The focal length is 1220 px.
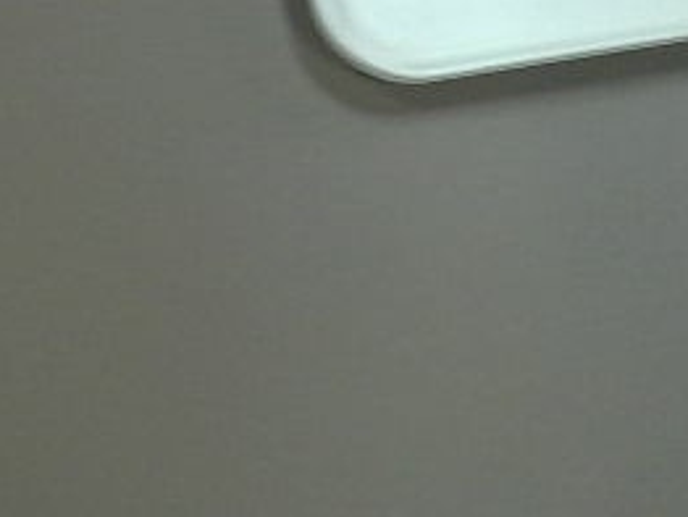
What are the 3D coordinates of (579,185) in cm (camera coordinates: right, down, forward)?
(8.1, -2.6, 43.2)

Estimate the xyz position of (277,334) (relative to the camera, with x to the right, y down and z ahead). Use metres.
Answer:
(-0.021, 0.024, 0.386)

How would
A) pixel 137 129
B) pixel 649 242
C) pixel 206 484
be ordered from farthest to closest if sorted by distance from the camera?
pixel 649 242, pixel 137 129, pixel 206 484

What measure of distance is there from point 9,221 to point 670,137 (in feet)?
0.773

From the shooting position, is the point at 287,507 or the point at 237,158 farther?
the point at 237,158

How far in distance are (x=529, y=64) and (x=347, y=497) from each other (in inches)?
6.46

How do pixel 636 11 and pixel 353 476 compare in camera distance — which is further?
pixel 636 11

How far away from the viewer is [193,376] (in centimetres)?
37.4

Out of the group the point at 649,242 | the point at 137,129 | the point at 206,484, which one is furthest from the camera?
the point at 649,242

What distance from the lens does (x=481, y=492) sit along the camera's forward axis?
390mm

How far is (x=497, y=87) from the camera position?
434 millimetres

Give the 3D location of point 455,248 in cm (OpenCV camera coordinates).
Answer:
(3.7, -0.4, 41.1)

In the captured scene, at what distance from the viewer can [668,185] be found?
0.442 meters

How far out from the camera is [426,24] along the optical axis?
0.430 metres

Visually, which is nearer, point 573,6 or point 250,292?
point 250,292

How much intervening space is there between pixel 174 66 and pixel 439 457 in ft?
0.503

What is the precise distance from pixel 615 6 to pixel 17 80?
0.219m

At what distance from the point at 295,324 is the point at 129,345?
0.174 feet

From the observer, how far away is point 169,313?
0.377m

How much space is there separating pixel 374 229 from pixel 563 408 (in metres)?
0.085

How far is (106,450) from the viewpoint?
0.360 metres

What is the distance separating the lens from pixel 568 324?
41.5 cm

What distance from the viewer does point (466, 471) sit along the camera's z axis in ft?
1.281
